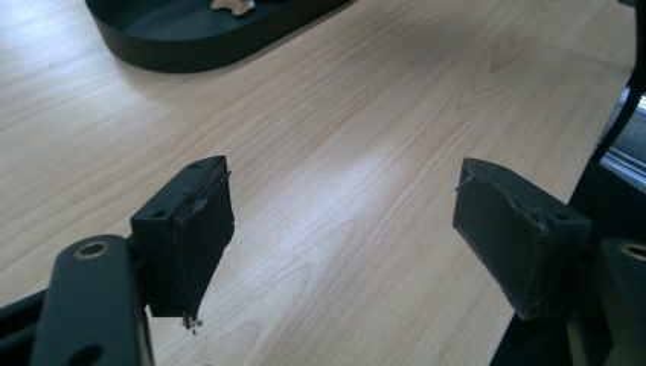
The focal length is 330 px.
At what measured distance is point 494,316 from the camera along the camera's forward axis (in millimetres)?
177

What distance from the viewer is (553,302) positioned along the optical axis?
75 mm

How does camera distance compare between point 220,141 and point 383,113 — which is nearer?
point 220,141

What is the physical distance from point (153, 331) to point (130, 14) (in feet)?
0.941

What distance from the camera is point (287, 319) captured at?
0.550ft

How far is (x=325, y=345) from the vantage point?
162mm

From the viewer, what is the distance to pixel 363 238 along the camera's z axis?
0.197m

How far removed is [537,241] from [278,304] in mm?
131

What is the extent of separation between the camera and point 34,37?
0.276m

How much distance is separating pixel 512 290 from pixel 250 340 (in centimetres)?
12.5

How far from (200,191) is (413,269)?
0.459ft

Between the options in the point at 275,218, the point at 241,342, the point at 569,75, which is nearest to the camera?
the point at 241,342

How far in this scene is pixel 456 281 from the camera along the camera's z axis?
186 millimetres

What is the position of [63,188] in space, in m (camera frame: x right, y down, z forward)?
(-0.158, 0.003, 0.199)

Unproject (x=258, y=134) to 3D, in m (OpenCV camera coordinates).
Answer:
(-0.046, -0.034, 0.235)

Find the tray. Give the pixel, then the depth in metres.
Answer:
(183, 41), 0.247 metres

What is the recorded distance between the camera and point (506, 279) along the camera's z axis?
3.29 inches

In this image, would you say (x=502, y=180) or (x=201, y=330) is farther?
(x=201, y=330)
